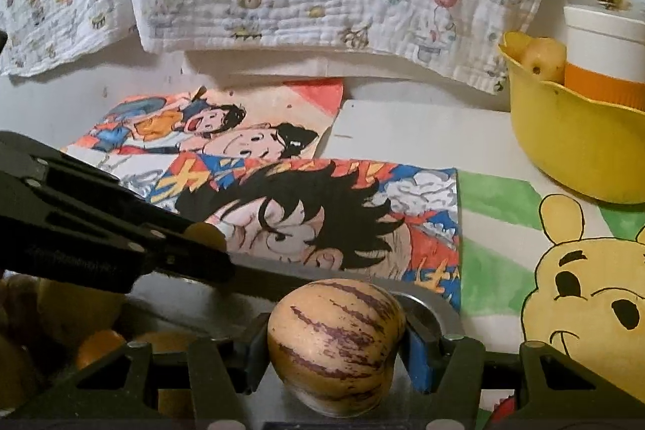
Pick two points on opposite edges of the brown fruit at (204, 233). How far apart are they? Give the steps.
Real size ~ 2.2 cm
Edge pixels: (188, 227), (226, 242)
Size in the image = sqrt((226 - 188)**2 + (242 - 227)**2) = 41 px
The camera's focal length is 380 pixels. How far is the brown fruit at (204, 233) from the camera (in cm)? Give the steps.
Distance from the camera = focal length * real size / size in the image = 380 * 2.2 / 41 = 20.4 cm
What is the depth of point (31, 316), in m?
0.17
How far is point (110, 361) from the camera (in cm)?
7.3
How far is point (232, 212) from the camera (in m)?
0.28
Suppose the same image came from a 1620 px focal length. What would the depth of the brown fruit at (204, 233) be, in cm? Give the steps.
Distance from the camera = focal length * real size / size in the image = 1620 * 2.2 / 41 = 86.9 cm
